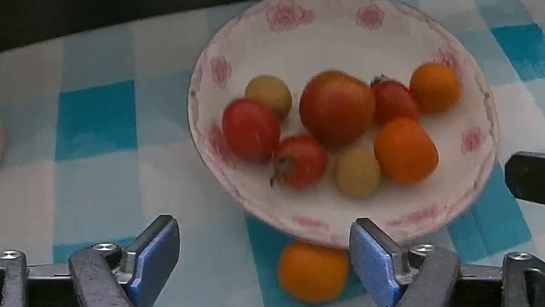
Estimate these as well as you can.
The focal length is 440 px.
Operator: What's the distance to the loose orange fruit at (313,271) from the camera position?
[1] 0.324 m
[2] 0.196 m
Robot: 2
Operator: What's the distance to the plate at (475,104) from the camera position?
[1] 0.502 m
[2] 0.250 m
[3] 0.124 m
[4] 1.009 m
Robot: 2
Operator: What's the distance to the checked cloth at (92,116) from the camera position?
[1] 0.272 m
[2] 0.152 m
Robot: 1
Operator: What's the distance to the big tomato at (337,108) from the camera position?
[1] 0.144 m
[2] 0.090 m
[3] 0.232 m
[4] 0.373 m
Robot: 3
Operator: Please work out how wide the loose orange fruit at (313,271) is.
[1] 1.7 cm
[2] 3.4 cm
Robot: 2
